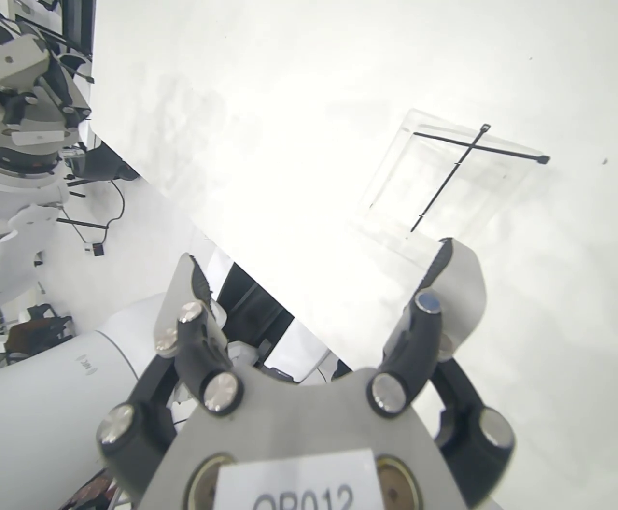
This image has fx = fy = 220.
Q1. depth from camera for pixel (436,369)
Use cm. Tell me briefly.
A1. By my estimate, pixel (436,369) is 8 cm from the camera.

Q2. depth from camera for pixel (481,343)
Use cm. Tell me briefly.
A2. By my estimate, pixel (481,343) is 20 cm from the camera.

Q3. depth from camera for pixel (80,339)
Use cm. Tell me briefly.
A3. By my estimate, pixel (80,339) is 36 cm from the camera.

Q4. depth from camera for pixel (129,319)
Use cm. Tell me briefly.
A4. By my estimate, pixel (129,319) is 41 cm from the camera.

